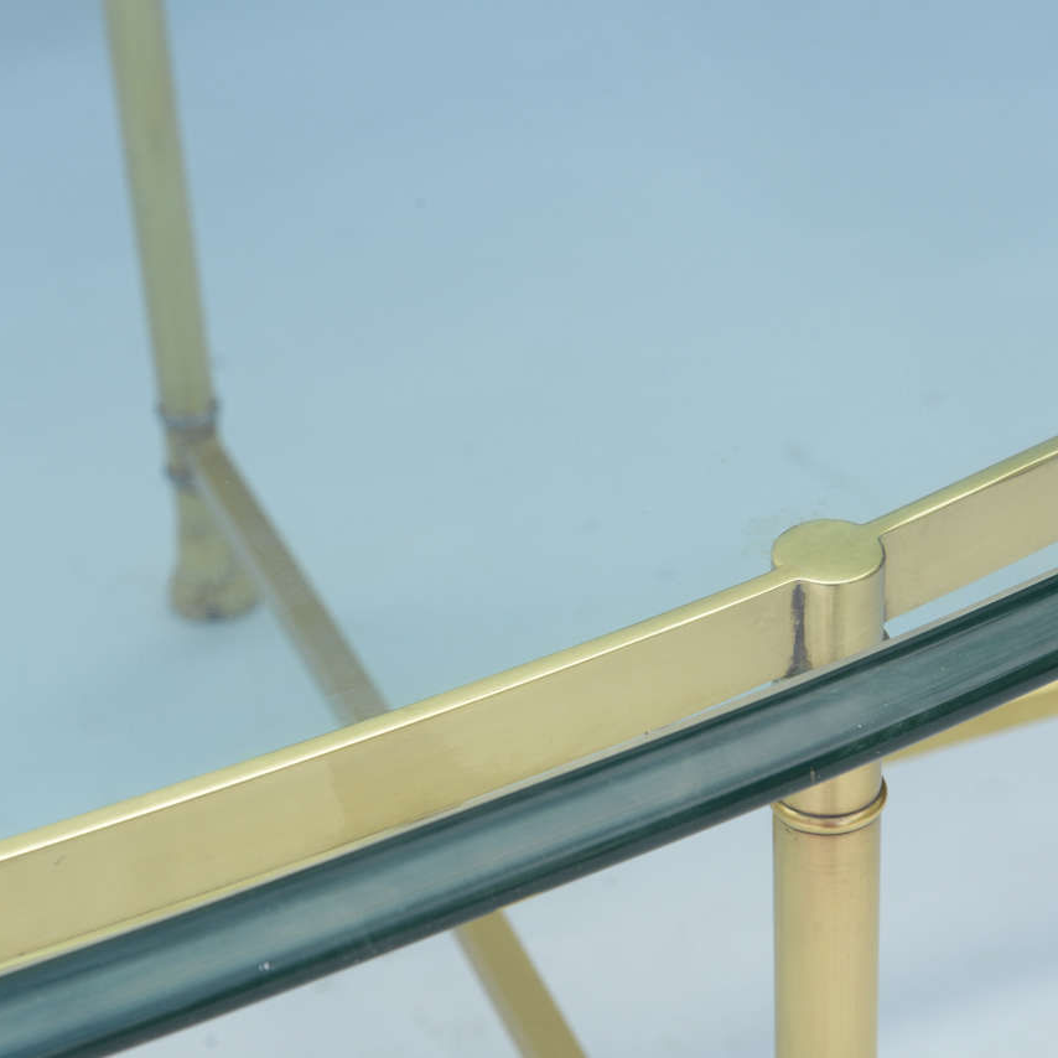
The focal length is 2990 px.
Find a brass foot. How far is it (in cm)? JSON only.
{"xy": [206, 566], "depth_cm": 111.8}
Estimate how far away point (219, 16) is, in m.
1.35
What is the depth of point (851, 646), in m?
0.81
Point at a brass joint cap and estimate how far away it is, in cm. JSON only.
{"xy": [830, 820], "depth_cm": 87.7}
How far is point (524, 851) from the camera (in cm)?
77.6
